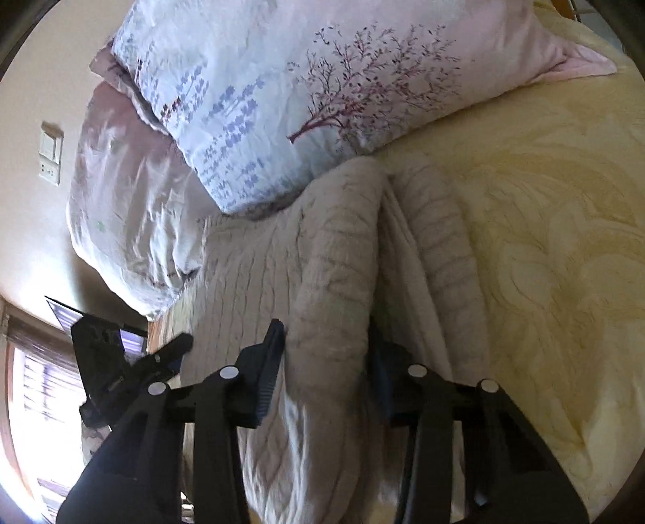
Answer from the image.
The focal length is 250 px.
The camera is separated from the spot at pixel (519,377) by 3.2 inches.
In terms of distance to the camera, between the spot at pixel (395,292) and the spot at pixel (406,367) the larger belongs to the spot at pixel (395,292).
Of the spot at pixel (311,416) and the spot at pixel (348,244), the lower depth value goes to the spot at pixel (311,416).
By my estimate, the spot at pixel (428,283) is 4.4 inches from the camera.
The z-distance from the camera to the spot at pixel (460,255) is 4.3 inches.
The vector from the spot at pixel (519,377) to the spot at pixel (460,255) has a length of 2.8 inches.
